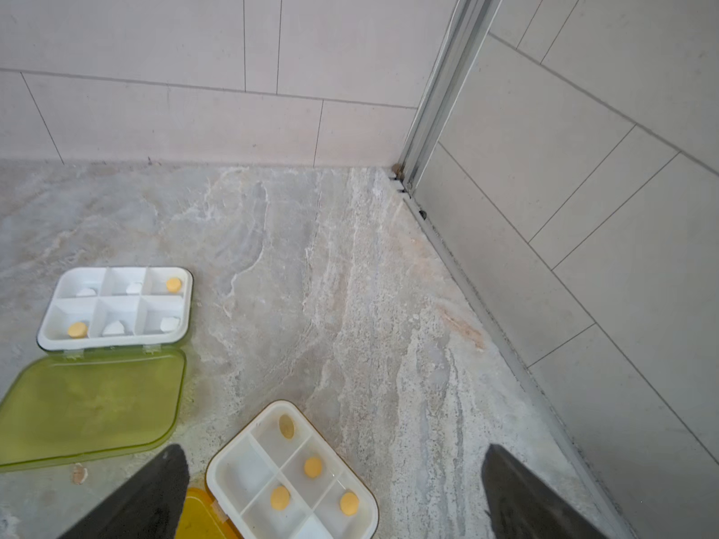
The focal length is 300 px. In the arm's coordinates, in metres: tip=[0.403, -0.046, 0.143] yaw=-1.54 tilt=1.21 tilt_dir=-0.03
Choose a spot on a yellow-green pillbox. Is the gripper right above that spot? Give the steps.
Yellow-green pillbox: pixel (116, 307)
Where the gripper would land: (295, 517)
Offset right in the image ≈ -0.148 m
Offset up in the image ≈ 0.115 m
Image right, in the arm's axes = (cos(yaw), sin(yaw)) = (cos(-1.54), sin(-1.54)) = (0.031, -1.000)
Image up, in the arm's axes = (-sin(yaw), cos(yaw)) = (1.000, 0.031)
Move = offset right · image right + offset up · image up = -0.148 · (0.031, -1.000) + 0.115 · (1.000, 0.031) = (0.110, 0.152) m
New position = tip + move = (0.403, -0.046) + (0.110, 0.152) = (0.513, 0.106) m
Distance to move = √(0.110² + 0.152²) = 0.188 m
Lined up (within 0.02 m)? 0.188 ≥ 0.02, so no
